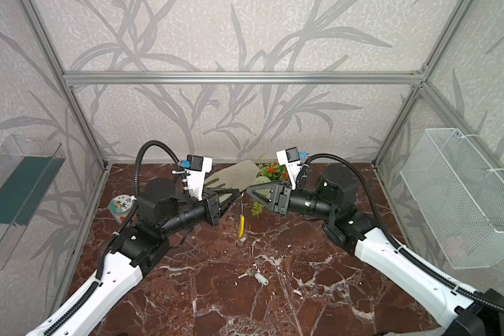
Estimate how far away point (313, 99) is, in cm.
106.8
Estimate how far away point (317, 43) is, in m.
0.91
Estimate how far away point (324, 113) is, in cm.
111.8
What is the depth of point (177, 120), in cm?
113.4
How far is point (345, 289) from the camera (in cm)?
89.0
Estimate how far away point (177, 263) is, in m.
0.95
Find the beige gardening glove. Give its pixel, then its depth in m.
(239, 175), 1.195 m
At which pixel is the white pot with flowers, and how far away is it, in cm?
(270, 172), 99.6 cm
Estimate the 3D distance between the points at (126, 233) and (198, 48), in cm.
65.9
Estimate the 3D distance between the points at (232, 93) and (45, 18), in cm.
60.2
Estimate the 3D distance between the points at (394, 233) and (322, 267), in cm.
31.4
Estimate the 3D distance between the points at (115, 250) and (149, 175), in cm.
72.7
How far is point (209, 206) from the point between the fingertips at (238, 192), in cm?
10.9
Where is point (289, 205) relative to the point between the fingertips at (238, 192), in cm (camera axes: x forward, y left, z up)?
-2.8, -11.2, -2.9
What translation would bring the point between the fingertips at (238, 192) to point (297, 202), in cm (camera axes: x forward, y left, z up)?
-3.6, -12.9, -2.1
